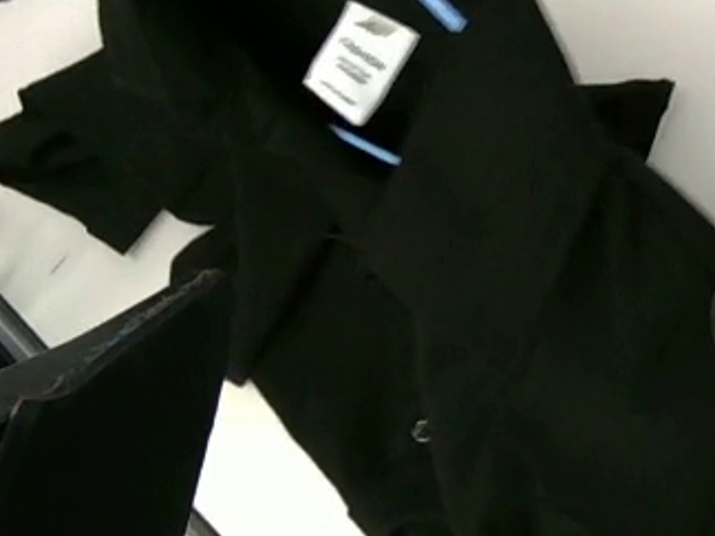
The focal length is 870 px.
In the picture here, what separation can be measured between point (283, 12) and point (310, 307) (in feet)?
0.84

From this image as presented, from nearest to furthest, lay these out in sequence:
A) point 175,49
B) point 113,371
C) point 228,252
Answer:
point 113,371 → point 175,49 → point 228,252

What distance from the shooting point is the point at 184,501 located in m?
0.14

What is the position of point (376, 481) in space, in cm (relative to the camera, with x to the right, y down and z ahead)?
(1.2, 11.7, 49.2)

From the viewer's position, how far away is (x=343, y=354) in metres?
0.52

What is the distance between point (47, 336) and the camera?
0.61 meters

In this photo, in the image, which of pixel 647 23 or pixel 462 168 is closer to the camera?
pixel 462 168

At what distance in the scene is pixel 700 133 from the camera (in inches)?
18.75

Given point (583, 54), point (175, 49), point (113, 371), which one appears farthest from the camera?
point (583, 54)

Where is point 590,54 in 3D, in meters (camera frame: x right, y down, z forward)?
(0.144, -0.132, 0.513)

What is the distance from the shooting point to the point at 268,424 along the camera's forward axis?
0.54m

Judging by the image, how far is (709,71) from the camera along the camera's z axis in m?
0.48

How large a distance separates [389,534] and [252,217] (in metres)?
0.19

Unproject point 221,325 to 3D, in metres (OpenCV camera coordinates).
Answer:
(-0.023, 0.009, 0.154)

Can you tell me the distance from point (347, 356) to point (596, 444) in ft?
0.52

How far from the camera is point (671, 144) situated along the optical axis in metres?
0.48

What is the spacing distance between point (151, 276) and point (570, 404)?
30.0 cm

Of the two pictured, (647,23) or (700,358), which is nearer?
(700,358)

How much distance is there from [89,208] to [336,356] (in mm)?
218

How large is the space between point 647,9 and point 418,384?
0.27 meters

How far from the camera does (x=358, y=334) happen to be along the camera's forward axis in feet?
1.69

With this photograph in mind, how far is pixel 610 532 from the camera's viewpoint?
41.3 cm
